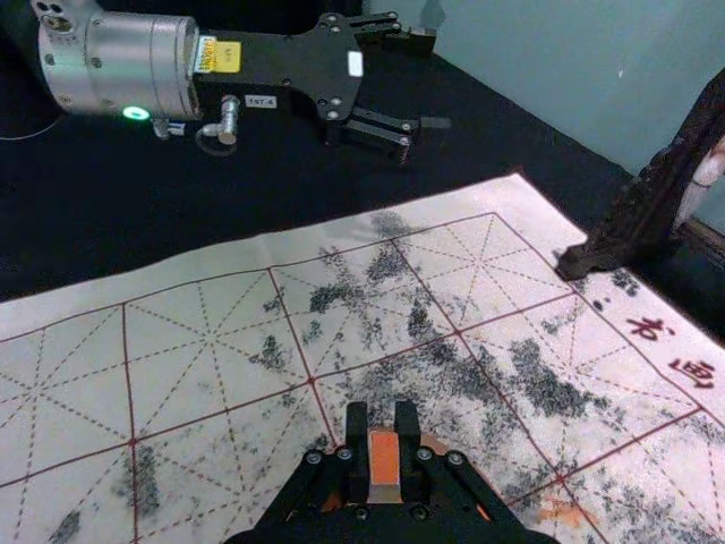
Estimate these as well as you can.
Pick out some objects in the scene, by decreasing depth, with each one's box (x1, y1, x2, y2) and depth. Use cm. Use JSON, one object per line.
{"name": "dark carved wooden stand", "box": [556, 69, 725, 281], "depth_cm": 30.0}
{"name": "white calligraphy practice cloth", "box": [0, 175, 725, 544], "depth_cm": 24.9}

